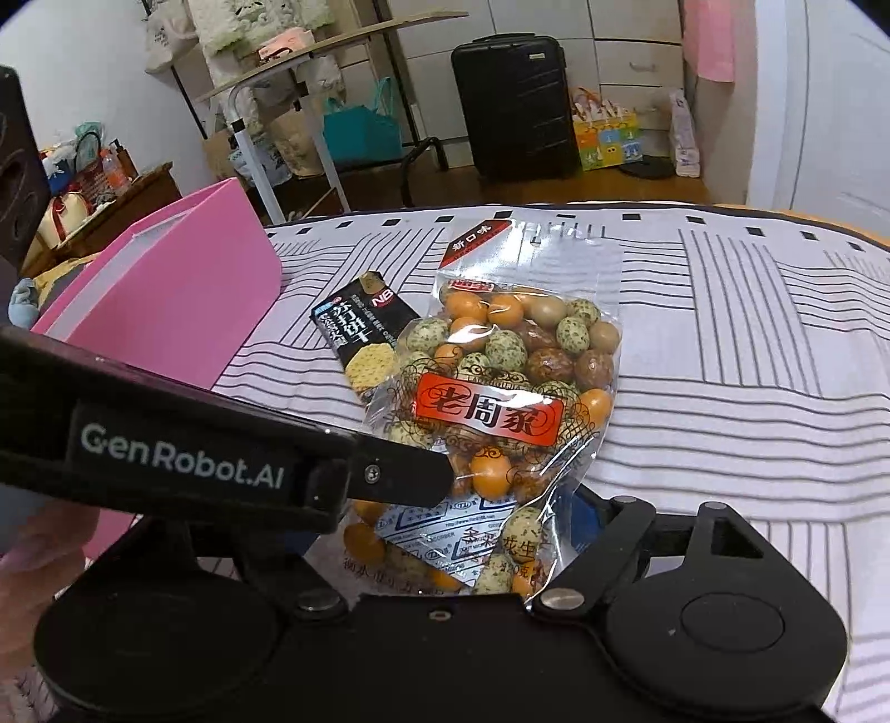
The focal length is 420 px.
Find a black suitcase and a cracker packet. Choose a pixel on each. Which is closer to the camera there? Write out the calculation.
Black suitcase: at (515, 106), depth ≈ 112.2 cm
Cracker packet: at (367, 334), depth ≈ 24.2 cm
Depths: 24.2 < 112.2
Answer: cracker packet
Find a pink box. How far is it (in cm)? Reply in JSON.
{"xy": [167, 301], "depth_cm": 23.1}
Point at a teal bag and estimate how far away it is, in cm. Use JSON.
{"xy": [362, 131], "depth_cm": 116.8}
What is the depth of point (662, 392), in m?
0.182
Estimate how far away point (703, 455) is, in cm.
15.5
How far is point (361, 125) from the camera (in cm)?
115.4
